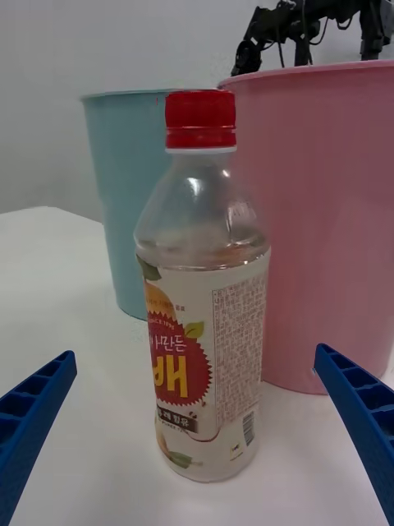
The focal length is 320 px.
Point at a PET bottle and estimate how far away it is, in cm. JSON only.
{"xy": [203, 312], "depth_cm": 14.3}
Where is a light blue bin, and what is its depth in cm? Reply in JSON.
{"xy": [122, 196], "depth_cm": 29.4}
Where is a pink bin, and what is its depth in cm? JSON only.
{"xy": [328, 221], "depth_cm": 19.0}
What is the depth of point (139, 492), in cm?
18.4
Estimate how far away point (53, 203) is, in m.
1.414
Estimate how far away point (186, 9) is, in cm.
161.6
